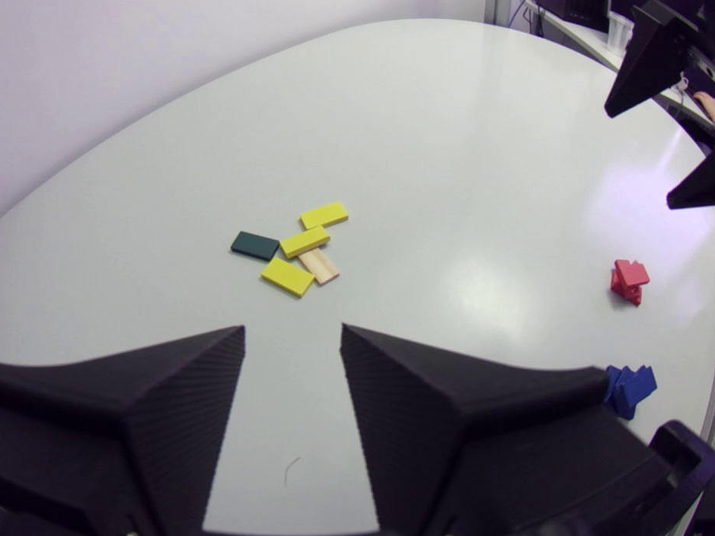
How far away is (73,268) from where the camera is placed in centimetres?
29.5

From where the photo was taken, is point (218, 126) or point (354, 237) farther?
point (218, 126)

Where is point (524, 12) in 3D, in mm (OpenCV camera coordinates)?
(765, -1013, 1054)

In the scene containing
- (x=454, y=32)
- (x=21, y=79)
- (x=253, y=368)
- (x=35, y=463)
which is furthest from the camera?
(x=454, y=32)

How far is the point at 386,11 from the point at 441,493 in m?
0.987

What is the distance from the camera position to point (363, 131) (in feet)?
1.359

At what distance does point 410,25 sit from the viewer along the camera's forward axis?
686mm

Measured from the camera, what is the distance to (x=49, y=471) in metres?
0.034

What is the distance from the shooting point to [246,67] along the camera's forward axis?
1.809ft

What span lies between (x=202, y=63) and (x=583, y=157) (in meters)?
0.642

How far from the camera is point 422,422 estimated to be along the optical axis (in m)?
0.072

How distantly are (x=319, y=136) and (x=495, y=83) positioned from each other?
0.342m

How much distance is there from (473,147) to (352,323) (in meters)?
0.271

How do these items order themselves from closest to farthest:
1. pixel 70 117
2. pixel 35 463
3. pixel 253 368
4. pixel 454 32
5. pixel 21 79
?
pixel 35 463 < pixel 253 368 < pixel 21 79 < pixel 70 117 < pixel 454 32

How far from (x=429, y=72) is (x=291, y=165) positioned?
0.329 meters

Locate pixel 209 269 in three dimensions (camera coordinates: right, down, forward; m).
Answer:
(-0.133, 0.002, 0.298)

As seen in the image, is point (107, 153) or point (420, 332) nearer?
point (420, 332)

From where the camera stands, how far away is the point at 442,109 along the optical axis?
1.471ft

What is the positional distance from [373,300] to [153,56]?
1.736 ft

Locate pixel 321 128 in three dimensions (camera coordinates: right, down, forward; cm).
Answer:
(-4.2, -17.7, 42.1)

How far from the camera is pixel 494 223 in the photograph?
0.330 meters

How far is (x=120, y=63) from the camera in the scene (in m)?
0.393

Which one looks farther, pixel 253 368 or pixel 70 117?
pixel 70 117
